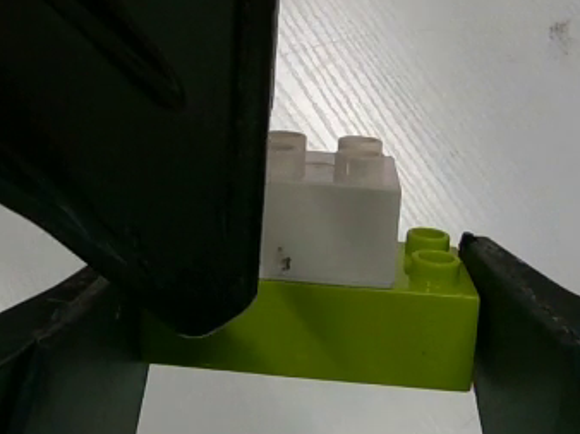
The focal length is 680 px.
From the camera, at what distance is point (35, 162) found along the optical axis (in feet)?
0.25

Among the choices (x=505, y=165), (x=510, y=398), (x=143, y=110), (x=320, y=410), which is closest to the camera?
(x=143, y=110)

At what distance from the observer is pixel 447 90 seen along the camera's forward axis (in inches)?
13.49

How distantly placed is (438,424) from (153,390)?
12.9cm

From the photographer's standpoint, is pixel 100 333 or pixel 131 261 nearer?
pixel 131 261

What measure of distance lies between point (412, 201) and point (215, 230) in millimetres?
256

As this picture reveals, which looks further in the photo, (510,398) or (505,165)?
(505,165)

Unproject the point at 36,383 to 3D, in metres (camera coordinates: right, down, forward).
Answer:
(-0.031, 0.020, 0.086)

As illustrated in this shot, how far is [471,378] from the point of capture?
127 millimetres

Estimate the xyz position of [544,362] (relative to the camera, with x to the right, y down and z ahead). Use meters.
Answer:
(0.035, 0.020, 0.093)

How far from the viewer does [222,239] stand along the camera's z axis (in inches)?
3.38

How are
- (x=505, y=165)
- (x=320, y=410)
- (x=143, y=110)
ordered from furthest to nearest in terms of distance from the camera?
(x=505, y=165), (x=320, y=410), (x=143, y=110)

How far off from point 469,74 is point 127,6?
11.87 inches

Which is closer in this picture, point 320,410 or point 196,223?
point 196,223

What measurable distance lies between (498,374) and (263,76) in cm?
7.1

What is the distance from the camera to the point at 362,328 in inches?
4.93

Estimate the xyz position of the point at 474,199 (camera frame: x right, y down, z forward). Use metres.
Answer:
(0.091, -0.009, 0.331)

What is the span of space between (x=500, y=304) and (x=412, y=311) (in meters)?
0.02

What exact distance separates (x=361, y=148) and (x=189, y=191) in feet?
0.17

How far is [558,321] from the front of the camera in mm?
93

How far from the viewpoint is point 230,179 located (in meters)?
0.08

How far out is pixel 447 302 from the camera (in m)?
0.12

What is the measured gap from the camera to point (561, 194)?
331 mm
